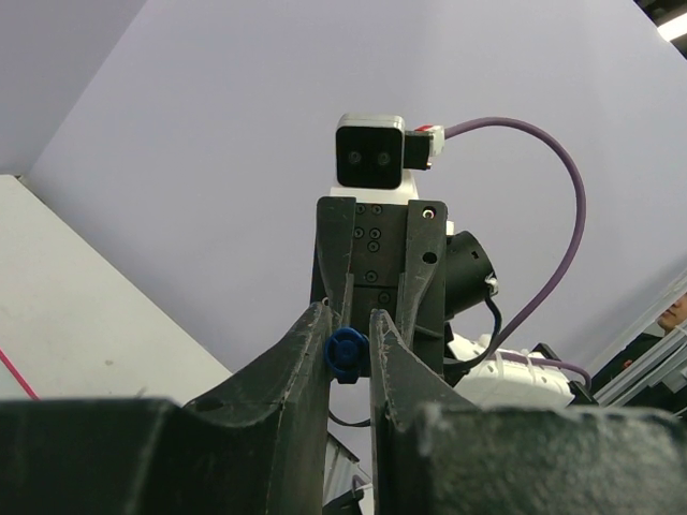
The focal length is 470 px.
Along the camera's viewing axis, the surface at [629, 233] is 76.4 centimetres out.
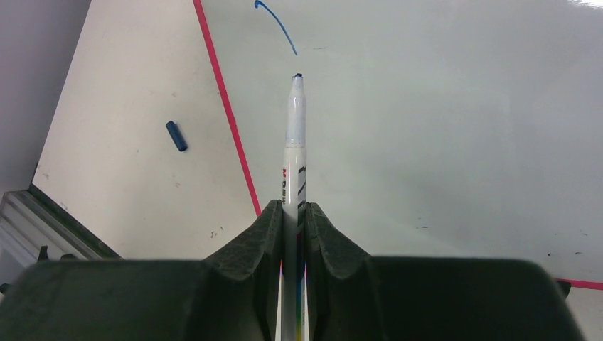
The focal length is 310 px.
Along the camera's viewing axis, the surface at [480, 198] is 22.1 centimetres out.
